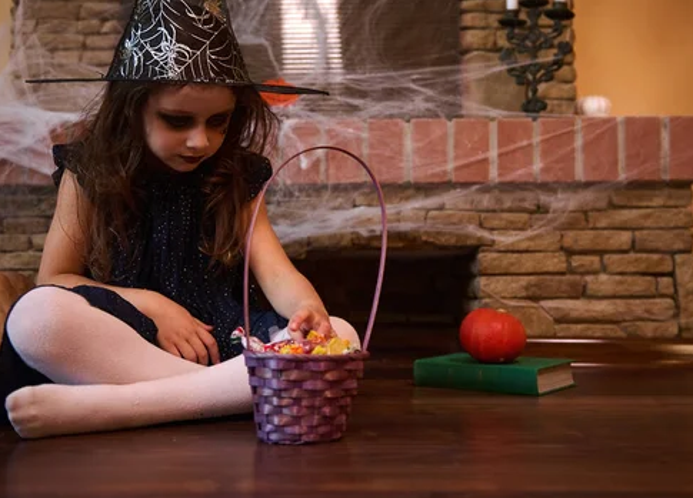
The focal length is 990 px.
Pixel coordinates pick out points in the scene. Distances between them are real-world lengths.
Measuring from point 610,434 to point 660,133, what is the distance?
131 centimetres

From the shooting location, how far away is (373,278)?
2.97m

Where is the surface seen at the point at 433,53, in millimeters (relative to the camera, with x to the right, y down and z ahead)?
(267, -600, 3044)

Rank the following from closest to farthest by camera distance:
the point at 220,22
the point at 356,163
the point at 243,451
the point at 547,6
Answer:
the point at 243,451, the point at 220,22, the point at 356,163, the point at 547,6

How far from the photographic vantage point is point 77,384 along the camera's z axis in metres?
1.46

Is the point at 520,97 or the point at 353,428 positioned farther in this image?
the point at 520,97

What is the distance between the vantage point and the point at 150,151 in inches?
64.6

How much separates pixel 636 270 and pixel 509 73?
646mm

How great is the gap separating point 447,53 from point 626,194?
0.80m

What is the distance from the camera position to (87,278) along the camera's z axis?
5.38ft

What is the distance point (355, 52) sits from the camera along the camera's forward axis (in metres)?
3.03

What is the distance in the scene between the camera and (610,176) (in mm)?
2488

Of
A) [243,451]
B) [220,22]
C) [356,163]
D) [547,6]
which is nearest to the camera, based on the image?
[243,451]

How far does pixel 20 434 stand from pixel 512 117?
1.61 meters

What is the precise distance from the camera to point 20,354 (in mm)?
1428

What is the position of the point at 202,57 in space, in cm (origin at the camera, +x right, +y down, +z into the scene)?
(-21, -28, 147)

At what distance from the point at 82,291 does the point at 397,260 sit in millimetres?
1575

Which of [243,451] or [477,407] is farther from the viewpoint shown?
[477,407]

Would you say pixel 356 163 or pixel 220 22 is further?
pixel 356 163

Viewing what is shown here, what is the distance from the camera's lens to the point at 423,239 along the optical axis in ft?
8.30

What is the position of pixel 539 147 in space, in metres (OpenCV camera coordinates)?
(0.48, -0.25, 2.49)

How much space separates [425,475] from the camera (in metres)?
1.11

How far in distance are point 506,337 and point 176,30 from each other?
2.72 feet
